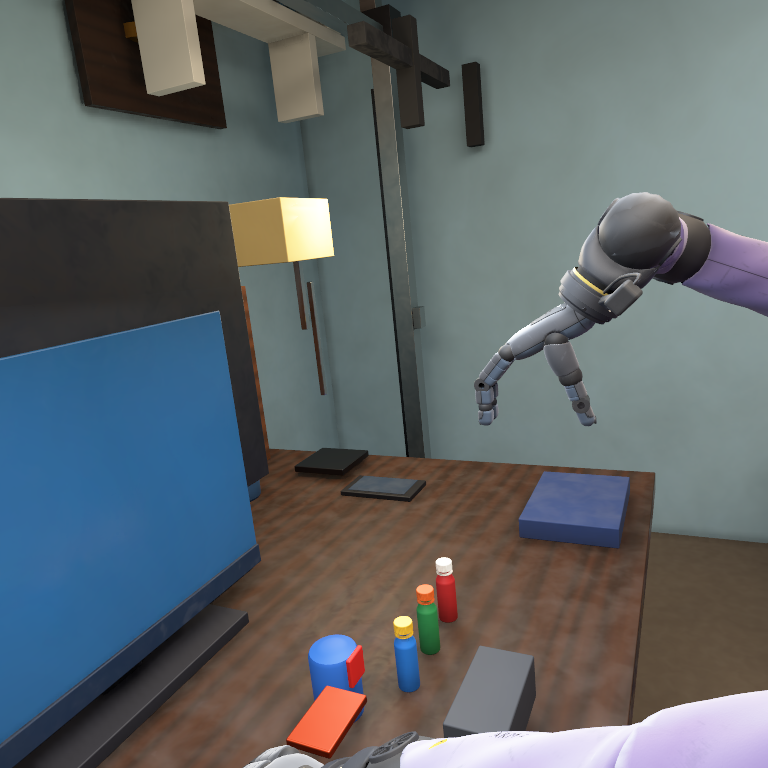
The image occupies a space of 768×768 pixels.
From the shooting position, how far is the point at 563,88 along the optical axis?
2342 millimetres

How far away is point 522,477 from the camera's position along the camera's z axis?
1.315 metres

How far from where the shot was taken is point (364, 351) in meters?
2.976

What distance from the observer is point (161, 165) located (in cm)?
207.9

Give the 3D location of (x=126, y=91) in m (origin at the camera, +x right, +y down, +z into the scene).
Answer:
(-0.776, -0.882, 1.885)

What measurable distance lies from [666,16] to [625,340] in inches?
44.84

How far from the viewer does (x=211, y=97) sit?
222.3cm

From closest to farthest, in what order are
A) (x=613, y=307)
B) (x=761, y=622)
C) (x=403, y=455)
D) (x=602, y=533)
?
1. (x=613, y=307)
2. (x=602, y=533)
3. (x=761, y=622)
4. (x=403, y=455)

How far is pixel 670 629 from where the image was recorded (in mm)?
1990

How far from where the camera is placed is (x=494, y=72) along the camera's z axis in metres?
2.430

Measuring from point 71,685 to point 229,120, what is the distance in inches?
86.10

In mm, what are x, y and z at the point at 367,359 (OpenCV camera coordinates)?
(-79, -117, 2979)

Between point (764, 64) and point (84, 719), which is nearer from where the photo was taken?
point (84, 719)

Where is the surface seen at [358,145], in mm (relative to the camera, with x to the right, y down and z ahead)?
(-112, -1044, 2736)

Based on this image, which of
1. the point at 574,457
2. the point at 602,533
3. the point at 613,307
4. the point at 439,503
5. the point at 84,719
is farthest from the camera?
the point at 574,457

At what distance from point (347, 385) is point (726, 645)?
1861mm

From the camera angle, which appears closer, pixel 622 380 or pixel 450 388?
pixel 622 380

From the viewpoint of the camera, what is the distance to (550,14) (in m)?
2.300

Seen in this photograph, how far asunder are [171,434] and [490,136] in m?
2.112

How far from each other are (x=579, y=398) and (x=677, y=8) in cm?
215.1

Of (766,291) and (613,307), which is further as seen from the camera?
(766,291)

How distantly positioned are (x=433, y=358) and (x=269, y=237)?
170.7cm

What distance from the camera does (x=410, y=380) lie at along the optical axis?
2.457 metres
